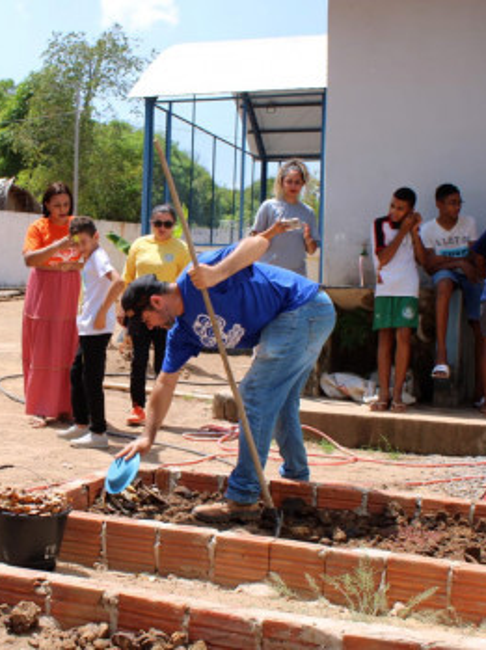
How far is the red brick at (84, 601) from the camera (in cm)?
309.6
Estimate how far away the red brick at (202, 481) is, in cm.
474.2
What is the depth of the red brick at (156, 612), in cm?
297.3
